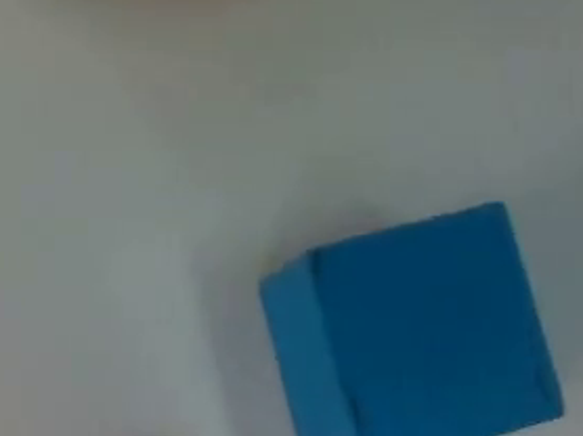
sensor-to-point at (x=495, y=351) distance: 287 mm
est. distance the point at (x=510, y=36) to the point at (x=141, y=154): 109 mm
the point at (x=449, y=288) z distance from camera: 288 mm
